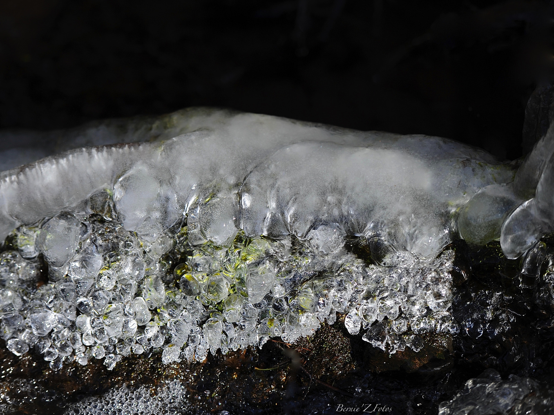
| grip width for the ice bead at pixel (59, 238) | 0.8 inches |
| the ice bead at pixel (59, 238) depth value | 11.7 inches |
